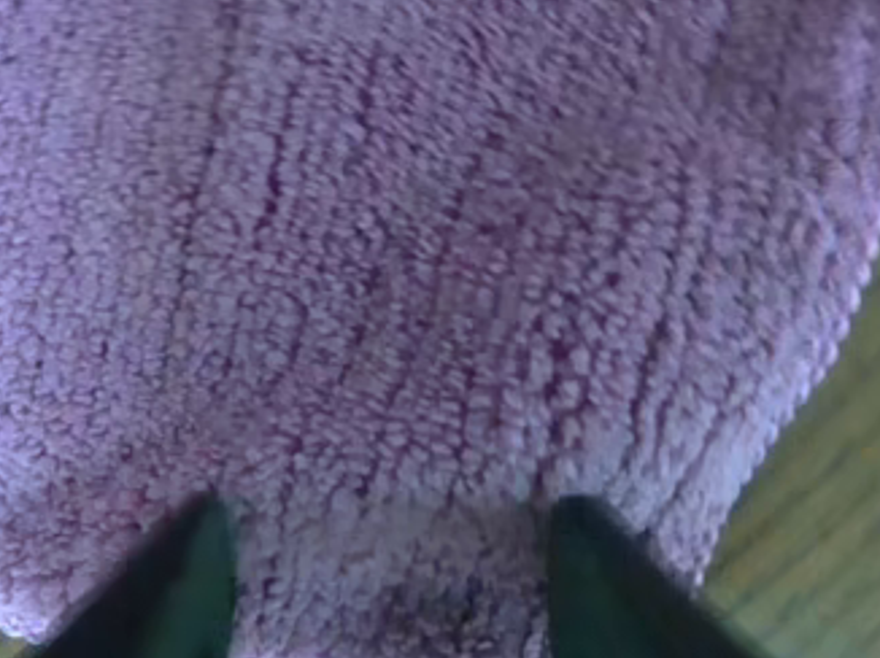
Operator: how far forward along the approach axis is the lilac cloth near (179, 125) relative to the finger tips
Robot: 0.024 m
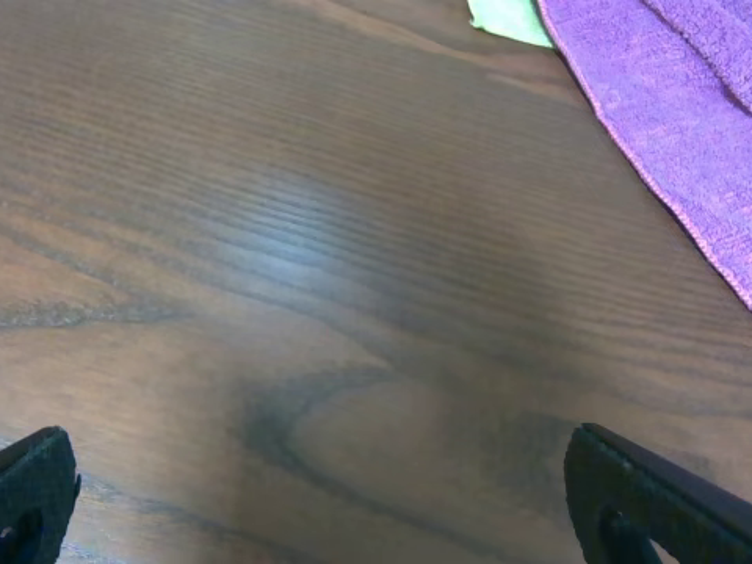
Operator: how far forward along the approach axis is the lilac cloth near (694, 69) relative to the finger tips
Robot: 0.247 m
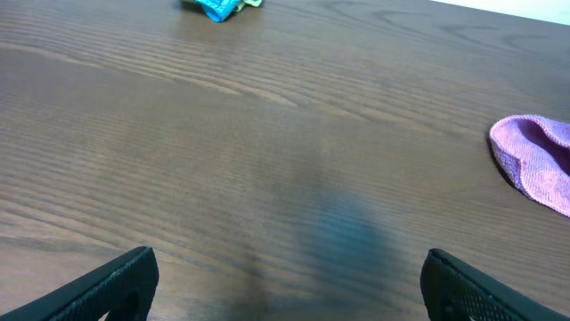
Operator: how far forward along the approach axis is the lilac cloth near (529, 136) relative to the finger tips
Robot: 0.217 m
